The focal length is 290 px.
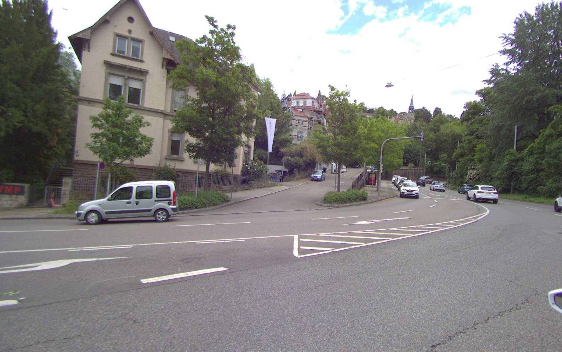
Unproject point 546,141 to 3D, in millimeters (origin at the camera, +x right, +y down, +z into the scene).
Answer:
(29656, -3957, 32459)

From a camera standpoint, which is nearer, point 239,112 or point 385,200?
point 239,112

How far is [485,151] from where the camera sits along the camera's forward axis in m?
50.5

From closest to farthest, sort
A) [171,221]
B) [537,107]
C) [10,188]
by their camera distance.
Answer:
[171,221] → [10,188] → [537,107]

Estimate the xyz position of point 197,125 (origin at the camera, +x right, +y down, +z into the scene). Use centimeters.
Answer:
(-539, -320, 1816)

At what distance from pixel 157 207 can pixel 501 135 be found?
53.0 meters

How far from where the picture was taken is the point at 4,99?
18127mm

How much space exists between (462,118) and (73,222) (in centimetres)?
7362

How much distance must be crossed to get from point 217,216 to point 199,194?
5.00 meters

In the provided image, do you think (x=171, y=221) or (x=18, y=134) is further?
(x=18, y=134)

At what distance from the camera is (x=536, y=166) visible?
3391 centimetres

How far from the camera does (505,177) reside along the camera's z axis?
129 ft

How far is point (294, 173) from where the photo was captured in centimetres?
4071

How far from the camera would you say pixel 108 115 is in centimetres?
1614

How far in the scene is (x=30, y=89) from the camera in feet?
58.6

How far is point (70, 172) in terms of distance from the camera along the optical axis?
21295mm

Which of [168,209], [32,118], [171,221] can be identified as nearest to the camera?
[171,221]

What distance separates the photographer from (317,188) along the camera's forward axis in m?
30.1

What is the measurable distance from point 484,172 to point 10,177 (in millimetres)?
59118

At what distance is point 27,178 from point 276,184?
20877mm

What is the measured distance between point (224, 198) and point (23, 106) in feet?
42.5

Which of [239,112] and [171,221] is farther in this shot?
[239,112]

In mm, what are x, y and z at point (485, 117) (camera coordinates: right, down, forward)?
(34673, -9950, 49303)
